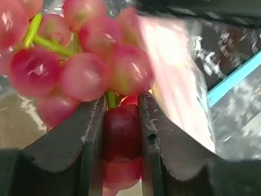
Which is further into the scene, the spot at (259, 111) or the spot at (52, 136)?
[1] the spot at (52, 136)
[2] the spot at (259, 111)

2

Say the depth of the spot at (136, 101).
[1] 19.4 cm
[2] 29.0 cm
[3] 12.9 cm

3

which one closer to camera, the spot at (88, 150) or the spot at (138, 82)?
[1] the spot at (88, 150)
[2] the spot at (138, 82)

1

